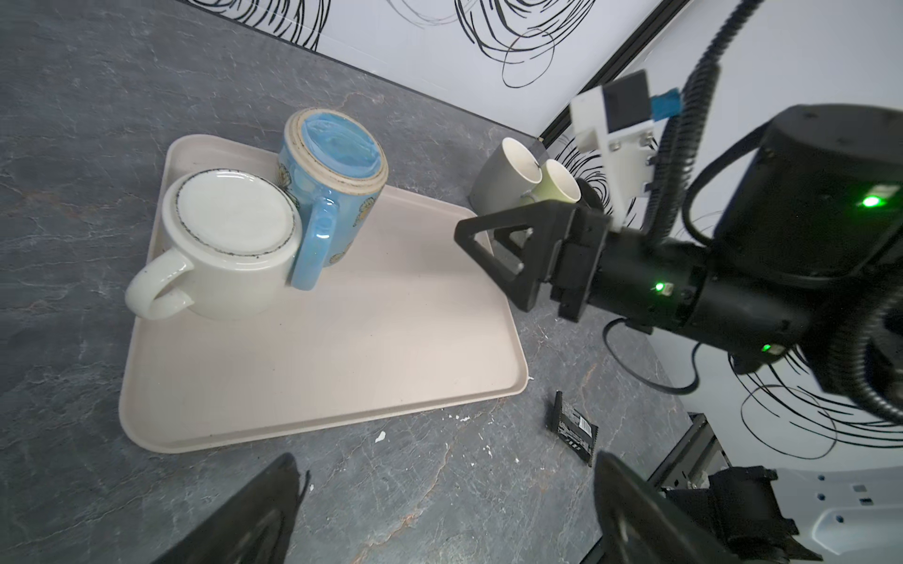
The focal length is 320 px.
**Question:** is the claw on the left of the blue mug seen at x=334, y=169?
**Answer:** No

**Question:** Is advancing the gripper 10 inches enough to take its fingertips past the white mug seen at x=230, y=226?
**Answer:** Yes

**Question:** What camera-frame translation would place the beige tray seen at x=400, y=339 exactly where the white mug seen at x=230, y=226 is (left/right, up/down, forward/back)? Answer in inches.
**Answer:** Left by 3.7 inches, up by 3.6 inches, back by 5.0 inches

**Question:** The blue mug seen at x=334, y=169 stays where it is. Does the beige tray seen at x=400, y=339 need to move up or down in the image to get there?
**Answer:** Up

